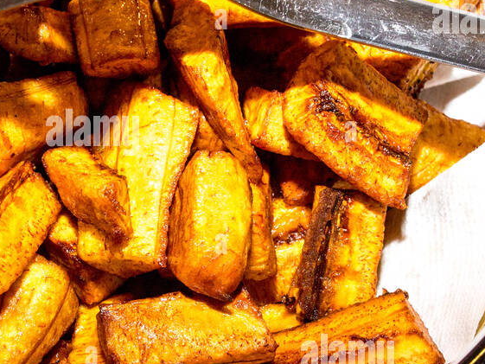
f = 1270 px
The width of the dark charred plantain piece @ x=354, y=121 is 26 mm.
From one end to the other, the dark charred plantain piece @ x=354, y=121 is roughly 41 mm.
